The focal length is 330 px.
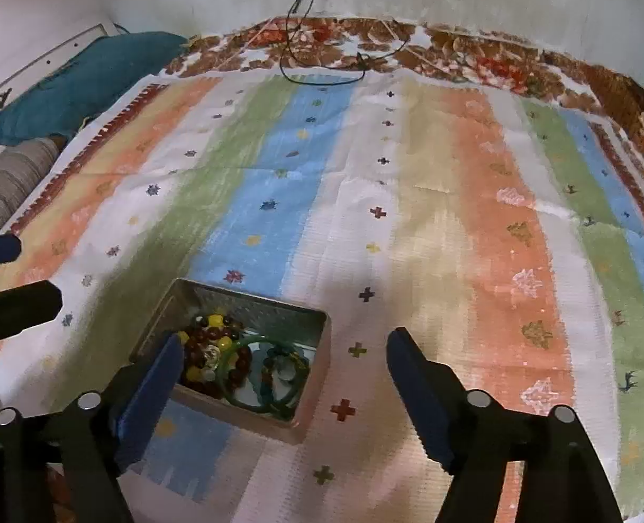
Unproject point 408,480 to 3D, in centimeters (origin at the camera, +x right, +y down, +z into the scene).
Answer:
(7.0, 16.7, 20.1)

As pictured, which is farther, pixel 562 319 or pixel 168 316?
pixel 562 319

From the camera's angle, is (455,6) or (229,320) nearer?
(229,320)

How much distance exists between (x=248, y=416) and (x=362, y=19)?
102.0 cm

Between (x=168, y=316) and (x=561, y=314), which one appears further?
(x=561, y=314)

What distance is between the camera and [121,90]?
2.285ft

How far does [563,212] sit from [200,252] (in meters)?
0.50

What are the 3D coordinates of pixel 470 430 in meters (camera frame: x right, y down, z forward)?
(0.040, 0.044, 0.071)

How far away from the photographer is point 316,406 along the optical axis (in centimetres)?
25.1

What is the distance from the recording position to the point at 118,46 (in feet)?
2.35

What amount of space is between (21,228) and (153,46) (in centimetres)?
71.9

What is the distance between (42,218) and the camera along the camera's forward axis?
43.0cm

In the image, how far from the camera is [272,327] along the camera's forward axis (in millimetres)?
276

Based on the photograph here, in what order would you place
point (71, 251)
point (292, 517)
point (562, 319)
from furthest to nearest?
point (71, 251)
point (562, 319)
point (292, 517)

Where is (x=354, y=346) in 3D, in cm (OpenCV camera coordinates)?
(3.0, 7.7, 28.6)

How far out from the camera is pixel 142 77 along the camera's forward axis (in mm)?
749

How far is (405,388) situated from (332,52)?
883 millimetres

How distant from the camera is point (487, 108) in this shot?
55.9 centimetres

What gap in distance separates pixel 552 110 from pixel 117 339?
0.92m

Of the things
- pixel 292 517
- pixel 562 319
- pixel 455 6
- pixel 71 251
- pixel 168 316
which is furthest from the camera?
pixel 455 6

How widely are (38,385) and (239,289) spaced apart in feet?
0.89

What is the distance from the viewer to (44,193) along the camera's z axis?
48.5 cm

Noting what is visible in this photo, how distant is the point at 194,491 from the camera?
0.633 feet
